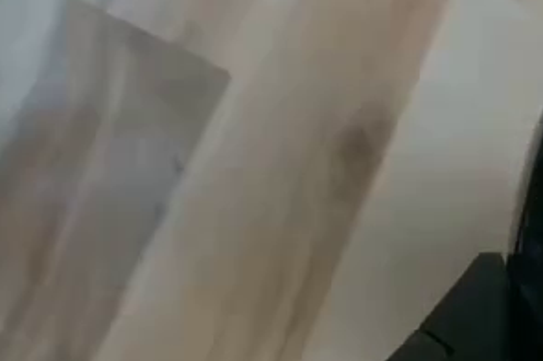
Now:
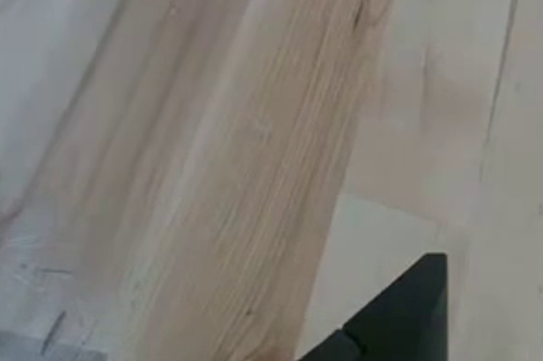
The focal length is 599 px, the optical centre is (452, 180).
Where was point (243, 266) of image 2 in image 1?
[363, 19]
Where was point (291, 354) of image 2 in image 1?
[399, 114]
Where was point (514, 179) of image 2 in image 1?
out of view
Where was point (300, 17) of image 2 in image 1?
out of view
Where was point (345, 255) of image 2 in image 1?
[459, 32]
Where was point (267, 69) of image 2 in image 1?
out of view
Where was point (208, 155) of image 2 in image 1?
out of view
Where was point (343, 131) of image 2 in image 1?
out of view
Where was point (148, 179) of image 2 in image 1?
out of view
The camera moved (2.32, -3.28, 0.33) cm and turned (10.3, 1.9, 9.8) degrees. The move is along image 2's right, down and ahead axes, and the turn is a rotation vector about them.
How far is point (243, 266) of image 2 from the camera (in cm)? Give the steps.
Same point in image 1: (363, 19)
Lens distortion: small
With the camera's turn undone = (363, 19) rotated by (-10.3, -1.9, -9.8) degrees = (329, 148)
Shift in y = 148 - 266 = -118 px
Pixels from centre = 148 - 180 = -32 px
Depth = (focal length * move down - pixels from centre * move ahead) / shift = (599 * (-3.28) - (-32) * 0.33) / (-118) = (-1964.72 - (-10.56)) / (-118) = -1954.16 / (-118) = 16.6 cm
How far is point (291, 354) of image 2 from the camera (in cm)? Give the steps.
Same point in image 1: (399, 114)
Lens distortion: small
With the camera's turn undone = (399, 114) rotated by (-10.3, -1.9, -9.8) degrees = (378, 233)
Shift in y = 233 - 354 = -121 px
Pixels from centre = 233 - 180 = 53 px
Depth = (focal length * move down - pixels from centre * move ahead) / shift = (599 * (-3.28) - 53 * 0.33) / (-121) = (-1964.72 - 17.49) / (-121) = -1982.21 / (-121) = 16.4 cm
